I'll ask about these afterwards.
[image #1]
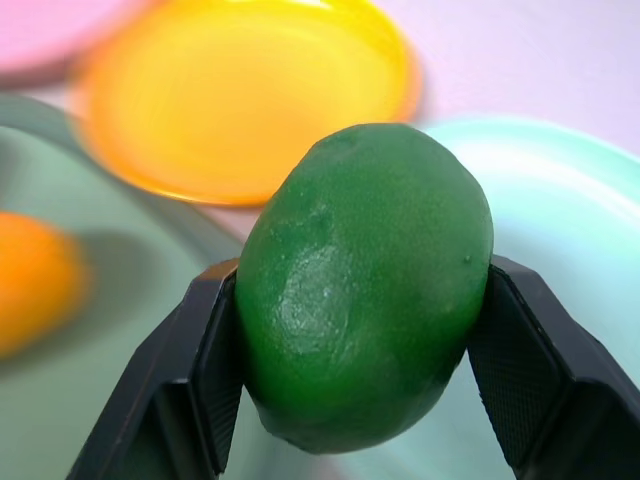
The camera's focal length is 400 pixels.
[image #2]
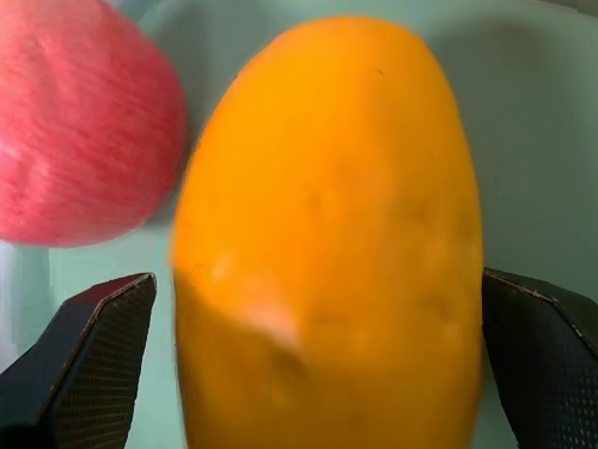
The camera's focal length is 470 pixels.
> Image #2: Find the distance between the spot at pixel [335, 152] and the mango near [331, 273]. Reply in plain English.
Straight-line distance, the spot at pixel [335, 152] to the mango near [331, 273]: 1.8 cm.
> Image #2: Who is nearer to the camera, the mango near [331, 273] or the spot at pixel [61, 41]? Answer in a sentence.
Of the spot at pixel [61, 41] and the mango near [331, 273], the one nearer the lens is the mango near [331, 273].
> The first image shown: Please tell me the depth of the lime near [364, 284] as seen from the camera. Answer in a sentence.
The distance from the camera to the lime near [364, 284] is 6.8 cm.
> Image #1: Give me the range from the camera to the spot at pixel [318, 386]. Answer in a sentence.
The depth at the spot at pixel [318, 386] is 6.7 cm.
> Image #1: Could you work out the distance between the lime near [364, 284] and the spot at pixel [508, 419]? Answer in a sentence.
The distance from the lime near [364, 284] to the spot at pixel [508, 419] is 3.9 cm.
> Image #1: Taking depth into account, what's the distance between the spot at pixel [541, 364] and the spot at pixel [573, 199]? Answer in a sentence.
The distance from the spot at pixel [541, 364] to the spot at pixel [573, 199] is 15.9 cm.
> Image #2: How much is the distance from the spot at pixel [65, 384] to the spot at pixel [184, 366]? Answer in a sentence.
The estimated distance from the spot at pixel [184, 366] to the spot at pixel [65, 384] is 2.3 cm.
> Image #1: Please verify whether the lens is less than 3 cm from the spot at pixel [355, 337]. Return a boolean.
False
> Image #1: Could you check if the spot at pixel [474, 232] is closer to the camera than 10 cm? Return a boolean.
True
